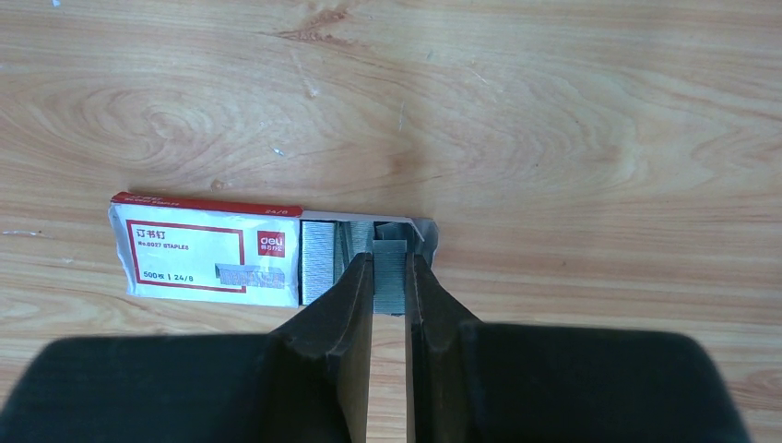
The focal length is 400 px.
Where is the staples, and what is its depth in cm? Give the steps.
Pixel: (390, 293)
Endpoints: (389, 240), (389, 315)
Size in pixels = 315 - 240 = 75 px
True size ≈ 2.9 cm
Depth = focal length * true size / size in pixels = 400 * 2.9 / 75 = 15.5 cm
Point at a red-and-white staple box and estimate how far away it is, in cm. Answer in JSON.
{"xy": [207, 257], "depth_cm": 14.7}
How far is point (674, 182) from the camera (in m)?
0.146
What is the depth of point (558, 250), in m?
0.158
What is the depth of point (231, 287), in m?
0.151
